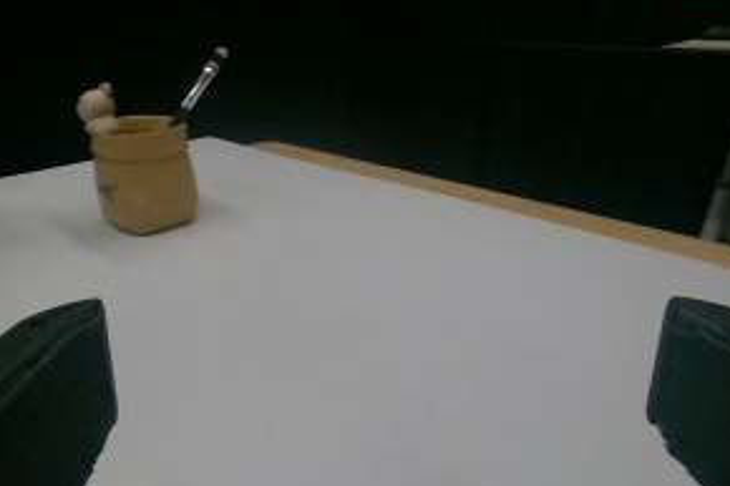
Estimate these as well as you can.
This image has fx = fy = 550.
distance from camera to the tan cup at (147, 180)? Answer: roughly 40.7 centimetres
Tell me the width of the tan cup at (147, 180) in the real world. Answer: roughly 7.4 centimetres
